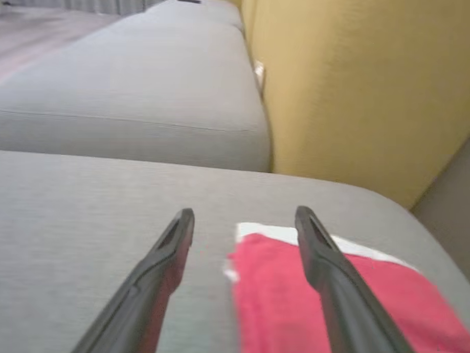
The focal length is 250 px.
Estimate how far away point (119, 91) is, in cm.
47.5
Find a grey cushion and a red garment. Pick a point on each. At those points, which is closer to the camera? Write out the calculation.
Grey cushion: pixel (144, 94), depth ≈ 48.2 cm
Red garment: pixel (283, 330), depth ≈ 12.6 cm
Compare the depths: 12.6 < 48.2
Closer: red garment
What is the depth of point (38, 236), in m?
0.193
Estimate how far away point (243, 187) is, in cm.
29.2
